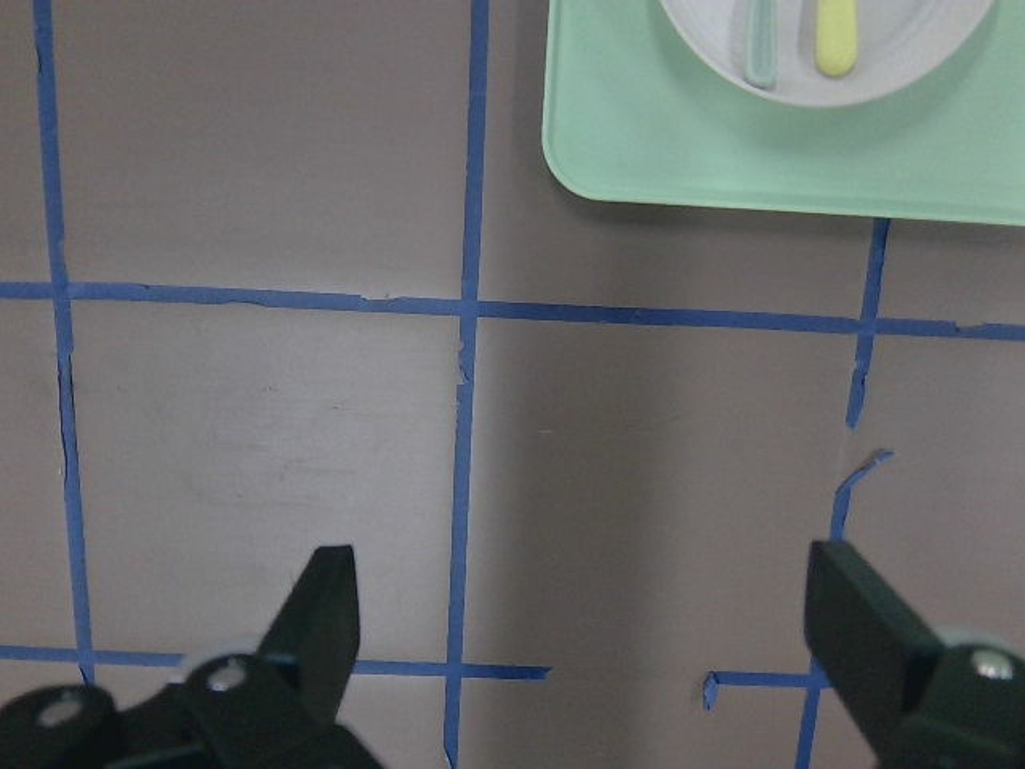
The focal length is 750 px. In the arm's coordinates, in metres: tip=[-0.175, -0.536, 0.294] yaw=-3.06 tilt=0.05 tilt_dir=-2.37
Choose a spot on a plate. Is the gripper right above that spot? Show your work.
Plate: at (905, 36)
Spot straight below the gripper: (537, 361)
Error right in the image ≈ 0.207 m
Error up in the image ≈ 0.180 m
Image right, in the arm's axes = (cos(yaw), sin(yaw)) = (cos(-3.06), sin(-3.06)) = (-0.997, -0.082)
Image up, in the arm's axes = (-sin(yaw), cos(yaw)) = (0.082, -0.997)
Move = error right × image right + error up × image up = 0.207 × (-0.997, -0.082) + 0.180 × (0.082, -0.997) = (-0.192, -0.196) m
Target = tip + move = (-0.175, -0.536) + (-0.192, -0.196) = (-0.367, -0.732) m
Length of the move = √((-0.192)² + (-0.196)²) = 0.274 m
Lined up (within 0.02 m)? 0.274 ≥ 0.02, so no
